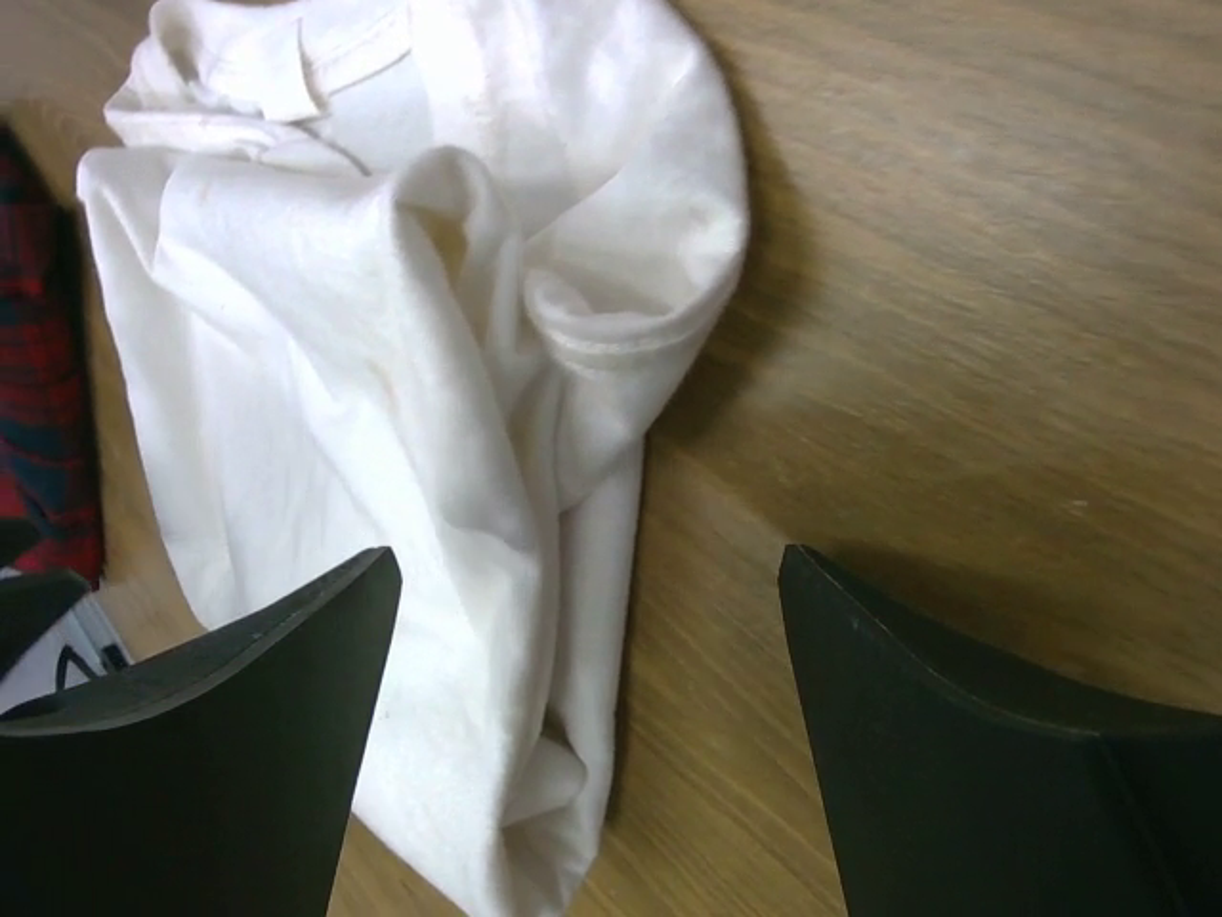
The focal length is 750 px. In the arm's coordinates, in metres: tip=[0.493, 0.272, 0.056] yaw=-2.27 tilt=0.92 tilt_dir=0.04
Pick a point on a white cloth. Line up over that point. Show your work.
White cloth: pixel (417, 243)
Spot straight below the gripper: (689, 518)
Gap right in the image ≈ -0.029 m
Gap up in the image ≈ 0.061 m
Image right, in the arm's axes = (cos(yaw), sin(yaw)) = (cos(-2.27), sin(-2.27)) = (-0.644, -0.765)
Image up, in the arm's axes = (-sin(yaw), cos(yaw)) = (0.765, -0.644)
Move = gap right × image right + gap up × image up = -0.029 × (-0.644, -0.765) + 0.061 × (0.765, -0.644) = (0.065, -0.017) m
Target = tip + move = (0.493, 0.272) + (0.065, -0.017) = (0.558, 0.255) m
Distance to move = √(0.065² + (-0.017)²) = 0.067 m
Already lined up (within 0.02 m)? 0.067 ≥ 0.02, so no
